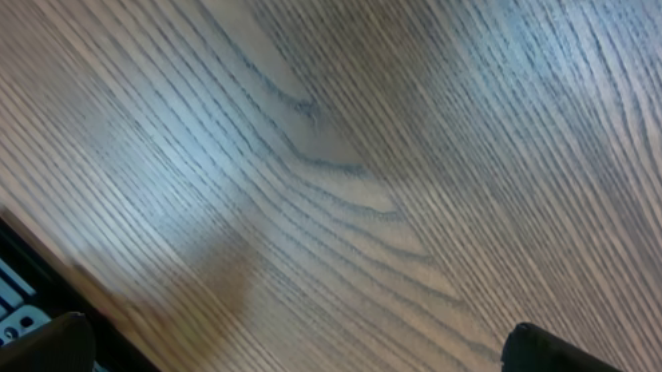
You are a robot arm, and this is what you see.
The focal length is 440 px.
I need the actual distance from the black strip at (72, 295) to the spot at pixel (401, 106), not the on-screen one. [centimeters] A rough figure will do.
Approx. 24 centimeters.
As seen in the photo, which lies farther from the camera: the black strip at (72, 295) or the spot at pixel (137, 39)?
The black strip at (72, 295).
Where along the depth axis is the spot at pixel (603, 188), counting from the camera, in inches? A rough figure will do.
Approx. 8 inches.
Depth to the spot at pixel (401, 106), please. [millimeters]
Approx. 196 millimeters.
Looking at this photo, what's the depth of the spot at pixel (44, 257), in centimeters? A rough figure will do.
Approx. 26 centimeters.
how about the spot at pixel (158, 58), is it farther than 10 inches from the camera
Nope.
